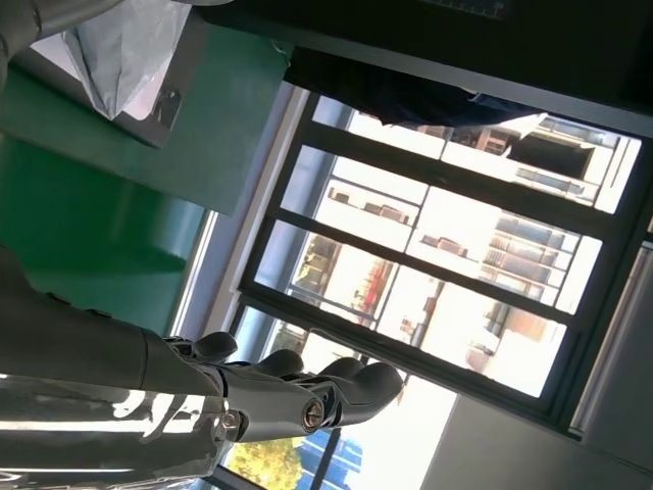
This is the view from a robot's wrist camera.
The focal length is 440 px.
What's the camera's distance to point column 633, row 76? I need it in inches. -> 13.4 inches.
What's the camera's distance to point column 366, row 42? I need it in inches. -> 15.0 inches.
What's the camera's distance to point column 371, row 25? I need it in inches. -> 15.0 inches.
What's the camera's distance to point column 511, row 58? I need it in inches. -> 14.2 inches.
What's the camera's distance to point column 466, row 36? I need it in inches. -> 14.4 inches.
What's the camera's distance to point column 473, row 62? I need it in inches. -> 14.4 inches.
